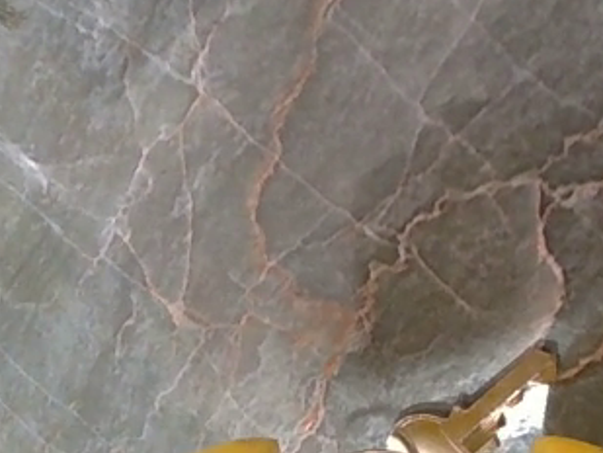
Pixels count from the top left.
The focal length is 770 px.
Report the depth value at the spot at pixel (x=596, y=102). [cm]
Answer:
7.7 centimeters
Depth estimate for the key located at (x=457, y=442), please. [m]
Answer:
0.100 meters
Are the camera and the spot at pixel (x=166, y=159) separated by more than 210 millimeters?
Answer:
No
